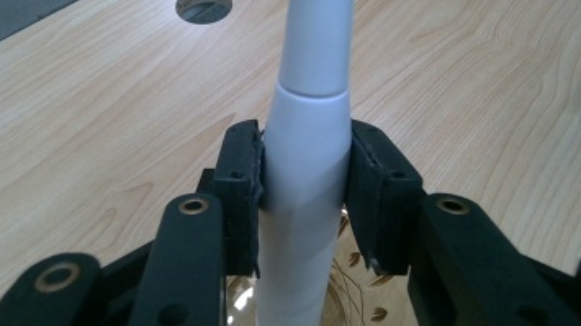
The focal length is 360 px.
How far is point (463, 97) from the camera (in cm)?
25.7
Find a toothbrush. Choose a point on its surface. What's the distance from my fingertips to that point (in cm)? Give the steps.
Where the fingertips would meet: at (295, 149), depth ≈ 11.2 cm
Toothbrush: at (308, 135), depth ≈ 8.5 cm
Ahead = object depth − fingertip depth = 8.5 − 11.2 = -2.7 cm
Right of the fingertips ≈ 0.0 cm
Down from the fingertips ≈ -0.5 cm
Straight-line distance = √(ahead² + right² + down²) = √((-2.7)² + 0.0² + (-0.5)²) = 2.7 cm
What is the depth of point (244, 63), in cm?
27.3
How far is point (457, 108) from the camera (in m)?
0.25
